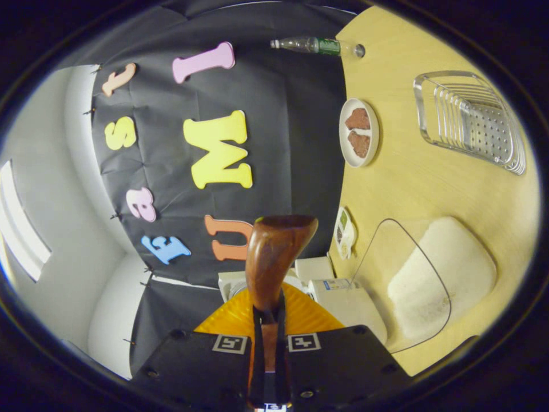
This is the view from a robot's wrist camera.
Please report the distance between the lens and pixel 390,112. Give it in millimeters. Roughly 276 mm from the viewpoint.
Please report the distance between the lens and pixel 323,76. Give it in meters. The camera is 0.492 m from pixel 323,76.
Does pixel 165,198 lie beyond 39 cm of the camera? yep
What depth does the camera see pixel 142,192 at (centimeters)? Its depth is about 81.7 cm.
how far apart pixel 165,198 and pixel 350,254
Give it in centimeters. 88.9 cm
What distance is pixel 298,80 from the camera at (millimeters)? The camera is 513 mm from pixel 298,80.
